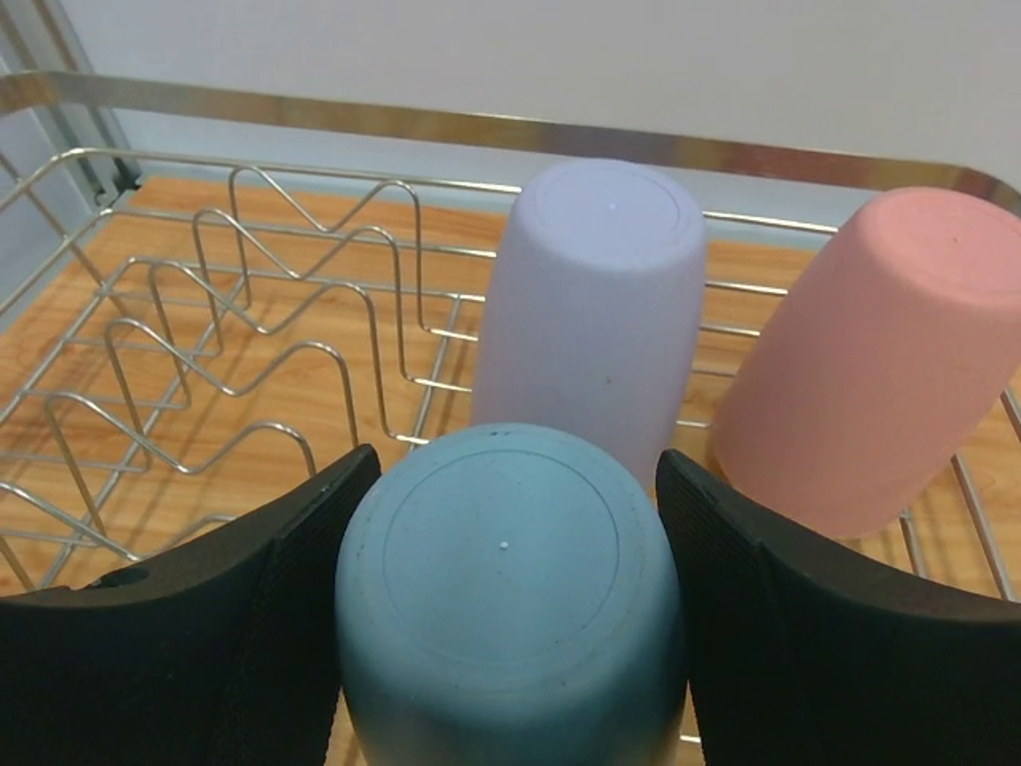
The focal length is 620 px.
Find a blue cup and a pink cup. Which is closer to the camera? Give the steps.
Blue cup: pixel (508, 597), depth ≈ 9.0 cm
Pink cup: pixel (887, 351), depth ≈ 16.6 cm
Compare the depths: 9.0 < 16.6
Closer to the camera: blue cup
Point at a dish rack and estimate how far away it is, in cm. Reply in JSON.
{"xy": [185, 311], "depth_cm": 32.6}
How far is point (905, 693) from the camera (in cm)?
5.9
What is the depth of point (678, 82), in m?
0.347
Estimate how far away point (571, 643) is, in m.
0.086
